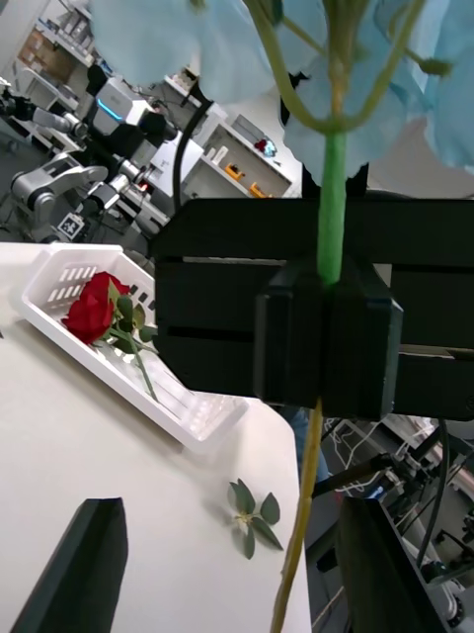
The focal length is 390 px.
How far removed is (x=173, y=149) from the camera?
269.0cm

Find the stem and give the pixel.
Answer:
(333, 199)

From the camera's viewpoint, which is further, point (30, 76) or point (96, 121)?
point (30, 76)

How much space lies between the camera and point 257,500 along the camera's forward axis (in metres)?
0.59

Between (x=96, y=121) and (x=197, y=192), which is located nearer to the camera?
(x=96, y=121)

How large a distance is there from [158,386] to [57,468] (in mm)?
276

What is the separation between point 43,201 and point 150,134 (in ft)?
2.00

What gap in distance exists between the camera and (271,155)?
17.331 ft

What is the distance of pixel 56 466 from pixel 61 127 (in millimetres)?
2052

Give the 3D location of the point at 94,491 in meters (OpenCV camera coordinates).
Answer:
(-0.147, 0.183, 0.402)

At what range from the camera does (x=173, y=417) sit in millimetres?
547

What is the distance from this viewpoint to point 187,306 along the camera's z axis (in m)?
0.12

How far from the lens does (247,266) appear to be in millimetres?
117

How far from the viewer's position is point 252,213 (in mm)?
118

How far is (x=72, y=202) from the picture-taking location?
1997mm

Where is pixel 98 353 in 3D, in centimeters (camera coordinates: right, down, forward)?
(-21.5, 5.8, 60.9)

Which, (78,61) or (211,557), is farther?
(78,61)

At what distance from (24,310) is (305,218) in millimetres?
519
